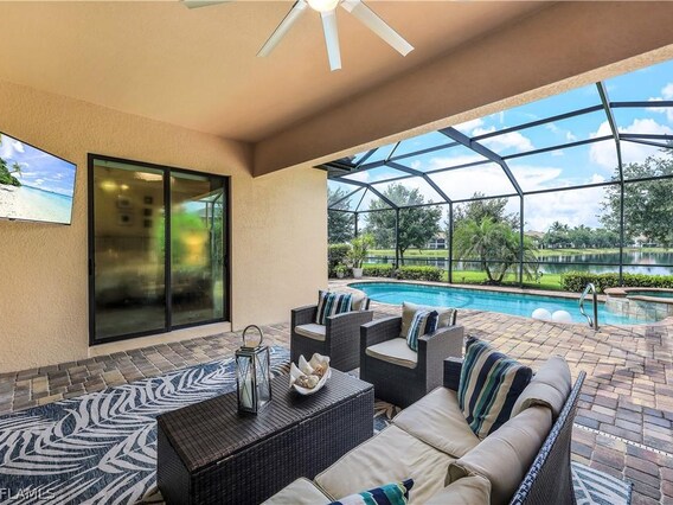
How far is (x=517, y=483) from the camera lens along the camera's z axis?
0.90 m

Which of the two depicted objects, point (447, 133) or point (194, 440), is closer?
point (194, 440)

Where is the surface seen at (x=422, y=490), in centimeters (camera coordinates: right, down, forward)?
(36, 97, 128)

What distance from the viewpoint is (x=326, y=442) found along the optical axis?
1882 millimetres

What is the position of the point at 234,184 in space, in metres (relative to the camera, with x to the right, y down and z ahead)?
(-1.69, -1.13, 5.35)

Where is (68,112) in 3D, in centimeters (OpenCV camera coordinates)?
(-319, -168, 395)

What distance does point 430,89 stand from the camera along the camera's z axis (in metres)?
3.07

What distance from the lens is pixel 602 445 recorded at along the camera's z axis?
217 cm

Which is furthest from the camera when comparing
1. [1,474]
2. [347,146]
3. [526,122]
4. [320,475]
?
[526,122]

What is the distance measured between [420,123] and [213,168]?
3.44 meters

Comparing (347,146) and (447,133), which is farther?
(447,133)

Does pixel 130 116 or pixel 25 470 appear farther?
pixel 130 116

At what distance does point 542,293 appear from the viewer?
8.91m

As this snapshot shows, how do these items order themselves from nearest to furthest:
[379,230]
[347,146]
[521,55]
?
[521,55], [347,146], [379,230]

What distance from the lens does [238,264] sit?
17.8 feet

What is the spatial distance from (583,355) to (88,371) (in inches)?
231

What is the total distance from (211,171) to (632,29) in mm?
5031

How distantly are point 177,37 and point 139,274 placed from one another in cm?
314

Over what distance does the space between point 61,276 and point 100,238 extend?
61cm

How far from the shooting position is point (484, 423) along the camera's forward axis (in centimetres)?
161

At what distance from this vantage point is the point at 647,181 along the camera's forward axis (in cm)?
785

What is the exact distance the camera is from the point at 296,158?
466 centimetres

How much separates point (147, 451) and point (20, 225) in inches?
122
